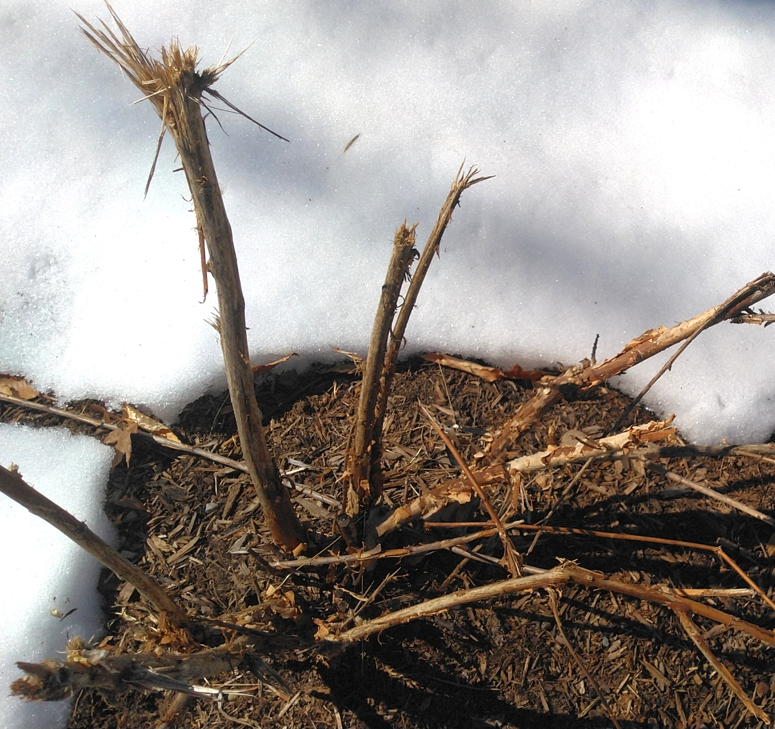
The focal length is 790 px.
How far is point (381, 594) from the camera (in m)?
0.723
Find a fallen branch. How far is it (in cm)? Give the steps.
Pixel: (125, 674)
Edge pixels: (11, 685), (241, 662)
Apparent size = √((241 − 11)² + (685 − 662)²) = 231 px
Real size ≈ 14.4 cm
Depth = focal length × real size ÷ apparent size = 790 × 14.4 ÷ 231 = 49.2 cm
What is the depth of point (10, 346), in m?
0.870
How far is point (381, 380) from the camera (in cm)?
61.8
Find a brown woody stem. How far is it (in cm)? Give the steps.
Pixel: (411, 301)
Edge pixels: (371, 466), (462, 166)
Apparent size = √((462 − 371)² + (466 − 166)²) = 313 px
Real size ≈ 22.9 cm
Depth = focal length × real size ÷ apparent size = 790 × 22.9 ÷ 313 = 57.8 cm
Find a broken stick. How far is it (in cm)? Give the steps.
Pixel: (214, 222)
Edge pixels: (109, 8), (295, 551)
Apparent size = √((295 − 109)² + (551 − 8)²) = 574 px
Real size ≈ 37.2 cm
Depth = focal length × real size ÷ apparent size = 790 × 37.2 ÷ 574 = 51.2 cm
